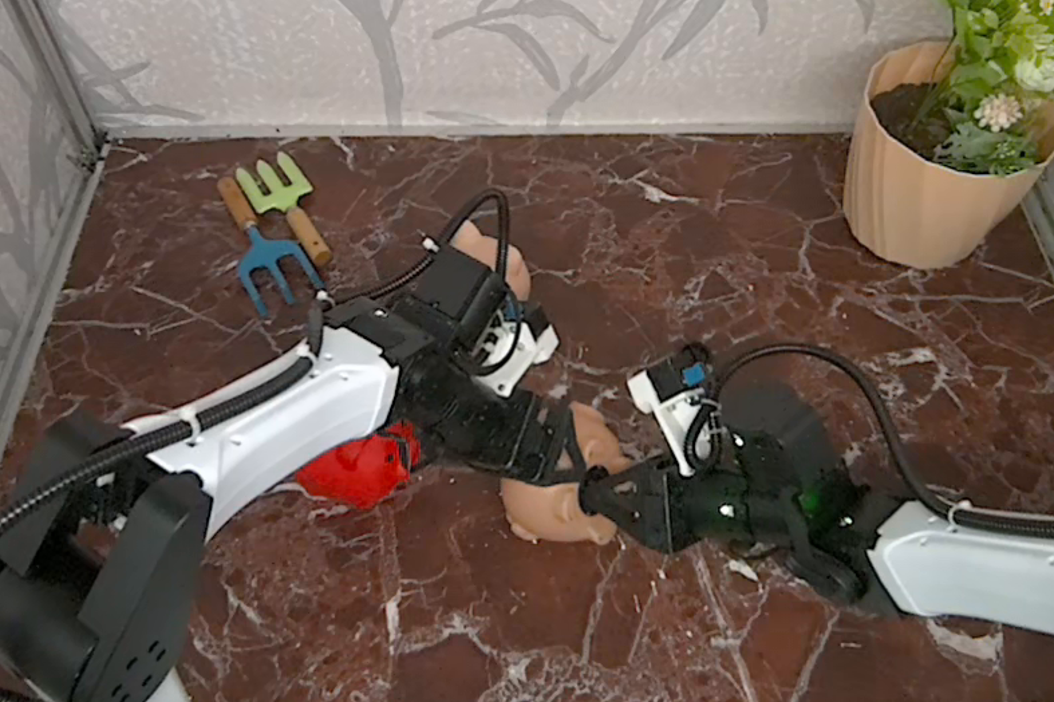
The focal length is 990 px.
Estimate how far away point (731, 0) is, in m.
1.132
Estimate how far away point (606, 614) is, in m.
0.864
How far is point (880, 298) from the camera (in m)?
1.077
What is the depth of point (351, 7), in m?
1.131
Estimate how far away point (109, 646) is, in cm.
45.0
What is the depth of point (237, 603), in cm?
86.5
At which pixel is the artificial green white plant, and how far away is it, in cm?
(1033, 28), 88.9 cm
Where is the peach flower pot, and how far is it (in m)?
(907, 204), 1.004 m
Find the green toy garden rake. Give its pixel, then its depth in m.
(287, 196), 1.155 m
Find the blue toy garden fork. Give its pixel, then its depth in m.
(259, 253), 1.100 m
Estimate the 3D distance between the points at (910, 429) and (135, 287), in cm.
82.9
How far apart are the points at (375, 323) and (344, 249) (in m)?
0.469
